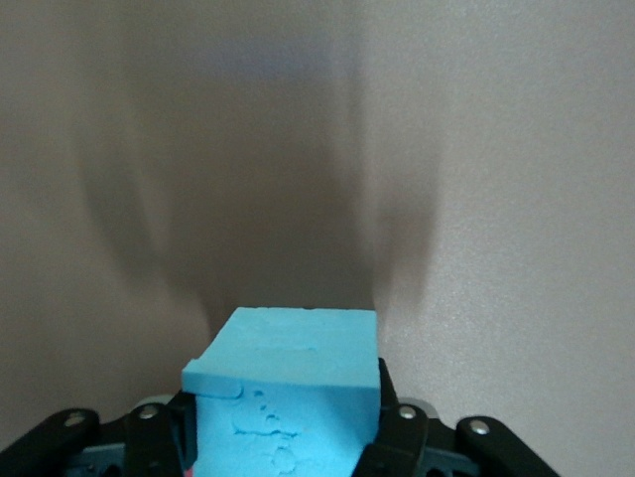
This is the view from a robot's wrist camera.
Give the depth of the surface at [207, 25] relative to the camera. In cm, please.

14.0 cm.

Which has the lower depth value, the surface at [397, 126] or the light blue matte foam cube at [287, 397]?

The light blue matte foam cube at [287, 397].

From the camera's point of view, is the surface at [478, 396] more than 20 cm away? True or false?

False.

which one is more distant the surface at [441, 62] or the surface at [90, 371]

The surface at [90, 371].

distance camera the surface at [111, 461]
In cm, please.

10.3 cm.

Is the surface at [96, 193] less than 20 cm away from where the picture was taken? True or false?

True.

